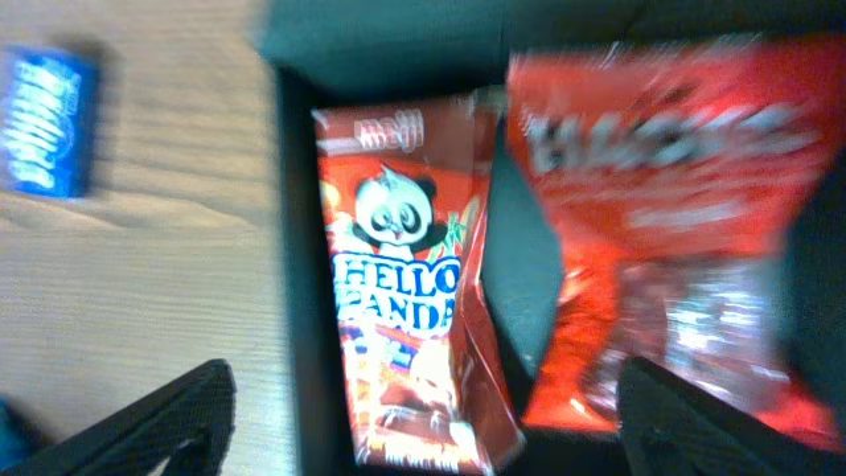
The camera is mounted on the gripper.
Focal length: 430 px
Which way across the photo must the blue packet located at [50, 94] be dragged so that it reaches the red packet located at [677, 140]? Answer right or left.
Right
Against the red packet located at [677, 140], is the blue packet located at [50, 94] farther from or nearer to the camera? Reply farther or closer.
Farther
